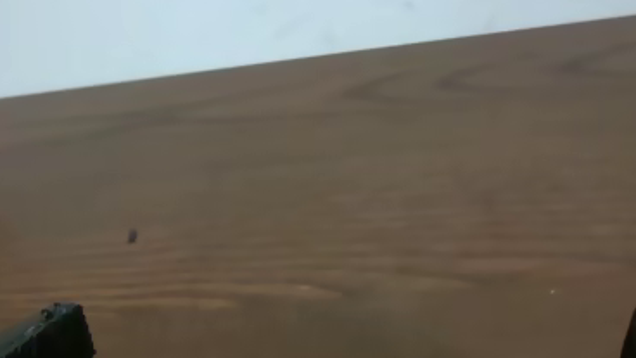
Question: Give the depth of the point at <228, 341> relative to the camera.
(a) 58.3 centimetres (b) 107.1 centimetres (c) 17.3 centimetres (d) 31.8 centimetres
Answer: (d)

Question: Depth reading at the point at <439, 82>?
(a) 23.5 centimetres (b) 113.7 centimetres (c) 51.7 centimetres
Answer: (c)

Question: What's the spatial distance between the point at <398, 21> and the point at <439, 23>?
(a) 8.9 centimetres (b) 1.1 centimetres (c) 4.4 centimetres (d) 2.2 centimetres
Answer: (c)

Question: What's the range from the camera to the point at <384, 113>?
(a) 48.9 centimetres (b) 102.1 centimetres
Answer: (a)

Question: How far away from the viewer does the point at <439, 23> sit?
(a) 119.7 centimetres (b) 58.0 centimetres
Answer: (b)

